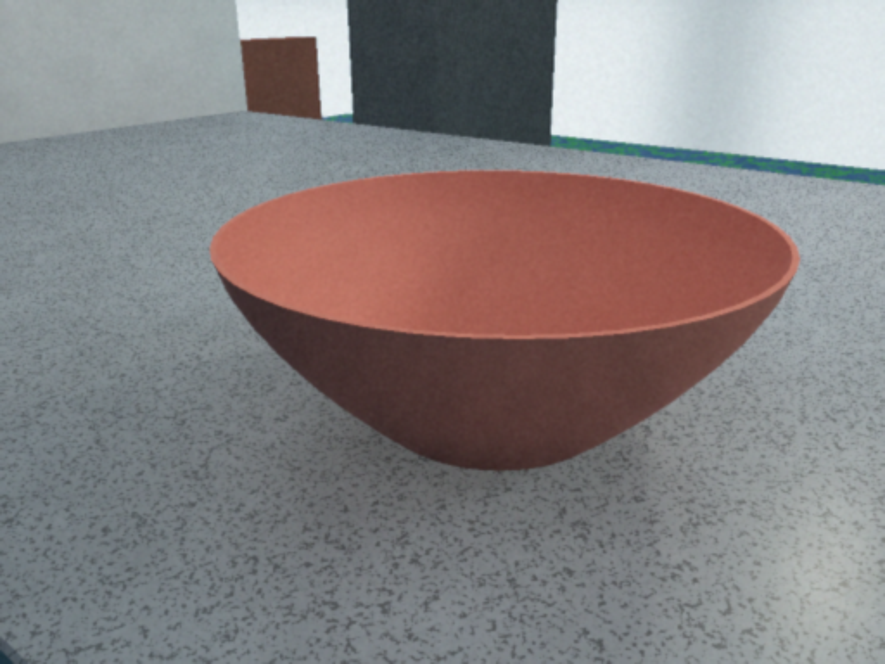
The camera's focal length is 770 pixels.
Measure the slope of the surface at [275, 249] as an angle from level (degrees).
Around 62°

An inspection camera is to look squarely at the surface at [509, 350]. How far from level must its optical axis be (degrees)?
Around 17°

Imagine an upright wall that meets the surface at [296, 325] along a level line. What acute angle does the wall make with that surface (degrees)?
Around 17°

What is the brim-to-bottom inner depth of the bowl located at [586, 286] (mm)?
Around 88 millimeters

